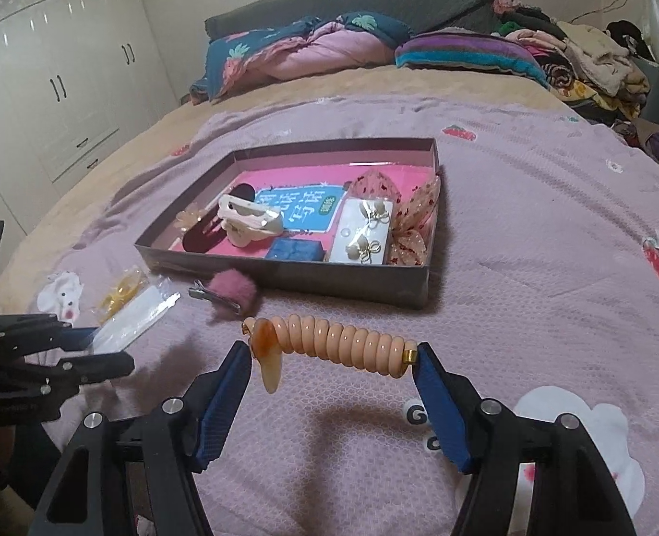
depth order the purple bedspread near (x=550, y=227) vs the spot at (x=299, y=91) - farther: The spot at (x=299, y=91)
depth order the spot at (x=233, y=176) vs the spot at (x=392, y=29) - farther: The spot at (x=392, y=29)
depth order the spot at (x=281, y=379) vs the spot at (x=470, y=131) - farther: The spot at (x=470, y=131)
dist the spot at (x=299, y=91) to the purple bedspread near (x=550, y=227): 915 mm
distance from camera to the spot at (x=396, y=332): 193 mm
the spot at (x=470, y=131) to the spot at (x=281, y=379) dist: 449 mm
